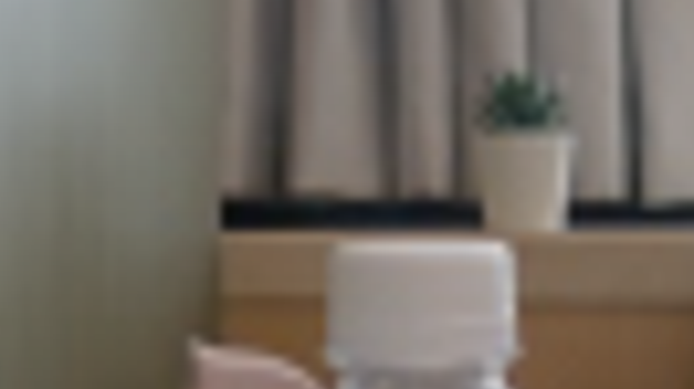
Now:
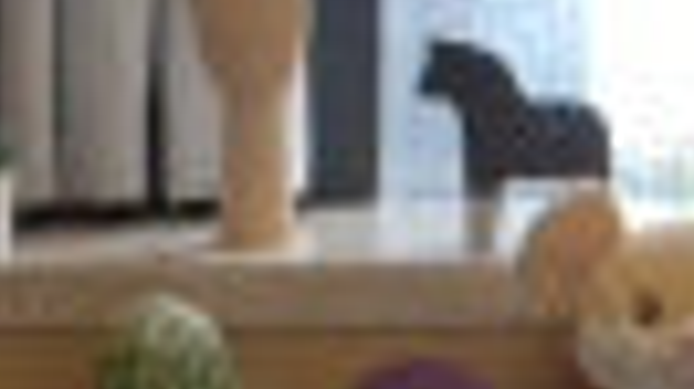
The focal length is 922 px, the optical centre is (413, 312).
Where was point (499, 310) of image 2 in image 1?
out of view
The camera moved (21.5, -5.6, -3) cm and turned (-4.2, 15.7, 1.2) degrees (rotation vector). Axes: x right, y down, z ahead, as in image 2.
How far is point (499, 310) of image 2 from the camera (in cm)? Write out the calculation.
In image 1: out of view, so can't triangulate
Estimated depth ≈ 58.8 cm
